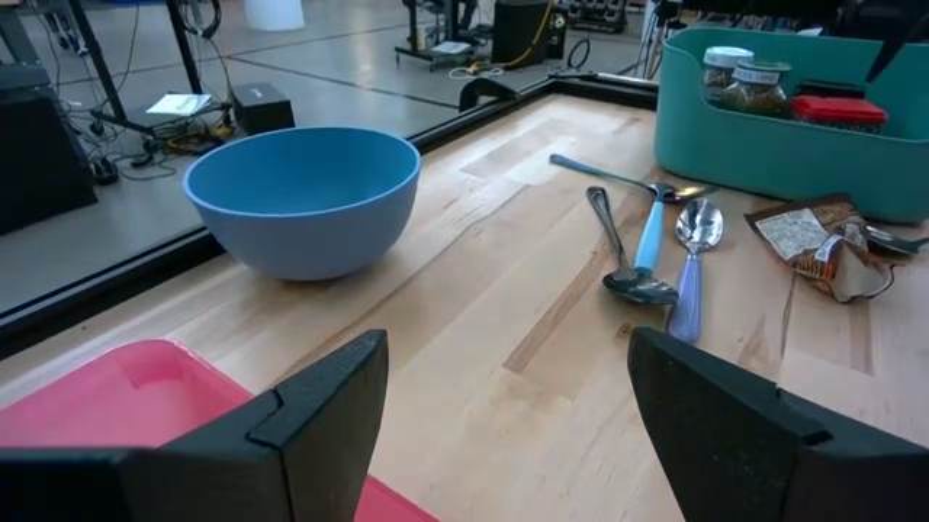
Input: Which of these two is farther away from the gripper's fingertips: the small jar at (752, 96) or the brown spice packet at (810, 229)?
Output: The small jar.
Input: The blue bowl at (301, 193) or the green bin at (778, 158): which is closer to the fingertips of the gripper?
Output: The blue bowl.
